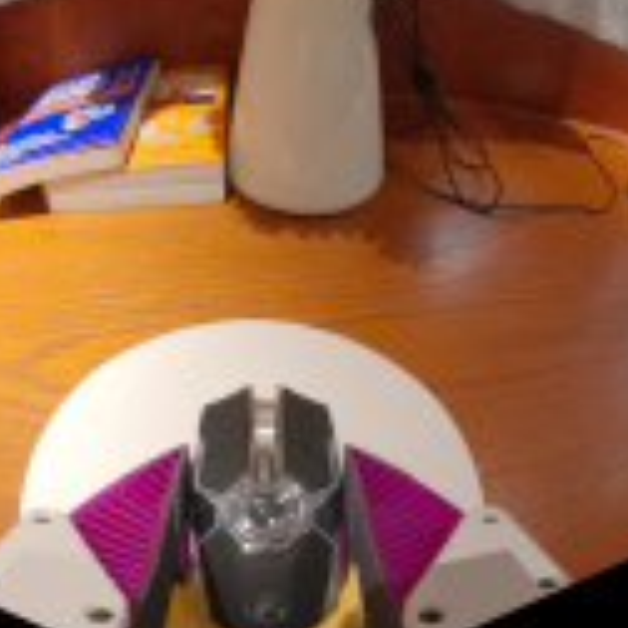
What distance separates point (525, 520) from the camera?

~192 mm

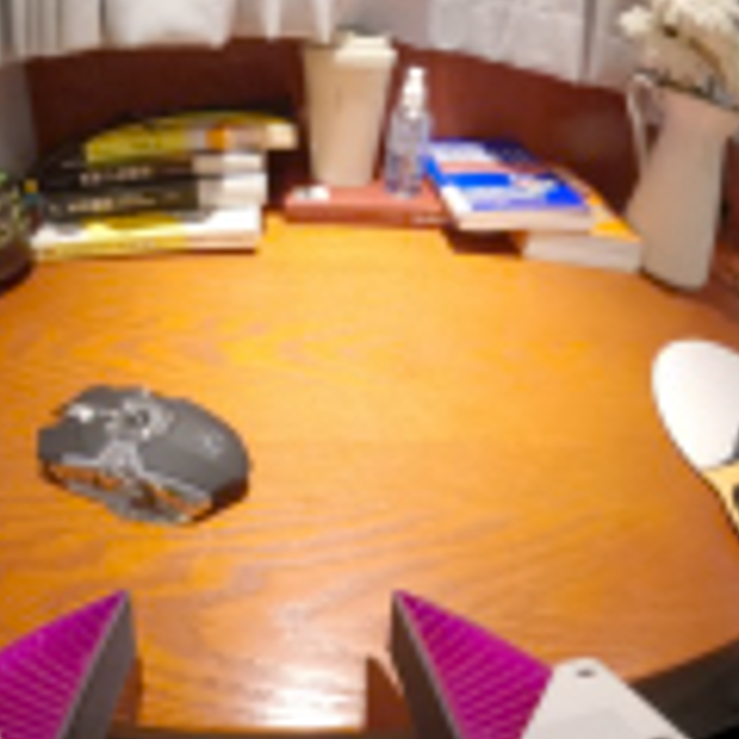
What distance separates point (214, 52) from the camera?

~542 mm

